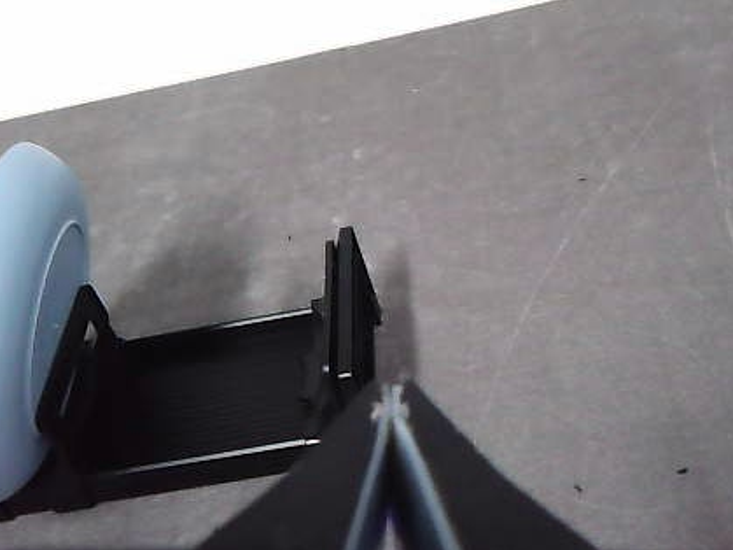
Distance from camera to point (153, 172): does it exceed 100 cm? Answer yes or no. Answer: No
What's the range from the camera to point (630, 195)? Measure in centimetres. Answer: 55.8 cm
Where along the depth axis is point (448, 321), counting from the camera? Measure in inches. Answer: 20.2 in
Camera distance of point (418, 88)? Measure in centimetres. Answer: 72.5 cm
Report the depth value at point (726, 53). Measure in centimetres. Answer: 65.3 cm
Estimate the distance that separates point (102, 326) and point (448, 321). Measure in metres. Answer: 0.224 m
